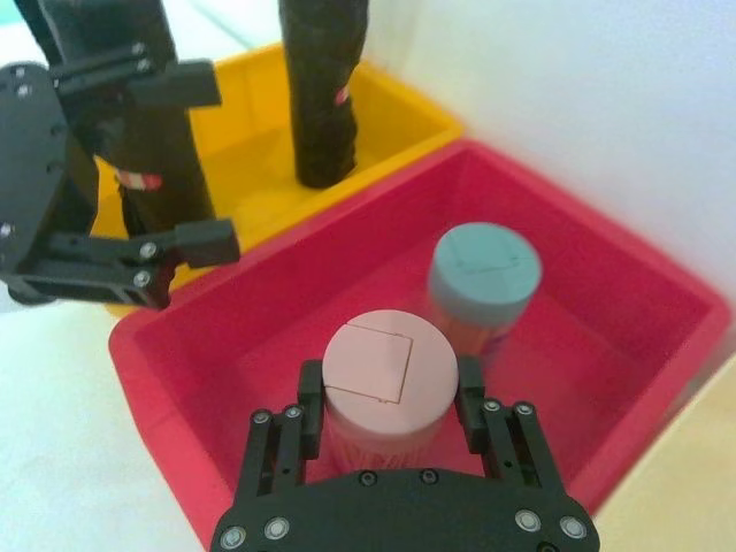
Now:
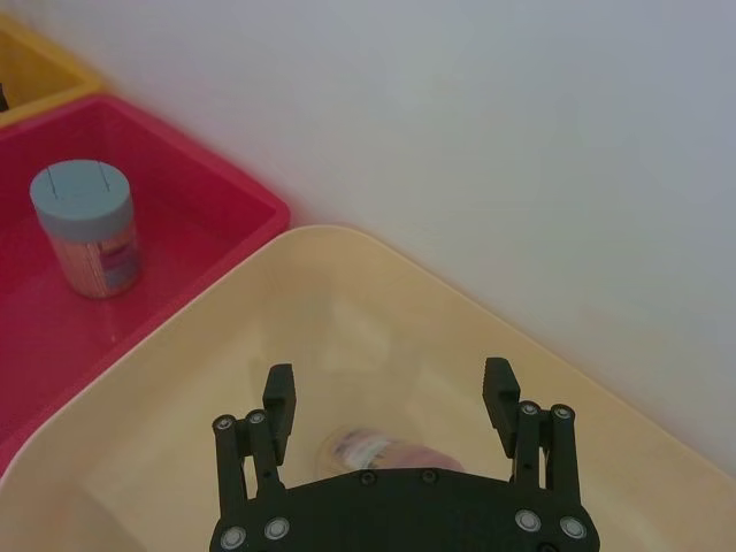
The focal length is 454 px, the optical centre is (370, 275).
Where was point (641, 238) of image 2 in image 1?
out of view
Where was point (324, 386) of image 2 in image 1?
out of view
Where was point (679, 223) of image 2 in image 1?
out of view
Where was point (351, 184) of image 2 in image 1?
out of view
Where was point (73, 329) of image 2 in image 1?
hidden
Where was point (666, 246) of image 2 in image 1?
out of view
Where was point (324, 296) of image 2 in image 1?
out of view
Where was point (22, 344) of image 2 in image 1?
hidden
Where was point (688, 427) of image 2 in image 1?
out of view
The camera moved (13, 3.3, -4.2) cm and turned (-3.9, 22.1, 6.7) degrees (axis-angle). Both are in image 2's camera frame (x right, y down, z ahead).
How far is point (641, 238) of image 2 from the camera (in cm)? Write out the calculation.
Same point in image 1: out of view, so can't triangulate
Estimated depth ≈ 21.5 cm
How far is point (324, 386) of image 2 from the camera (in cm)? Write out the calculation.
Same point in image 1: out of view, so can't triangulate
Estimated depth ≈ 29.6 cm
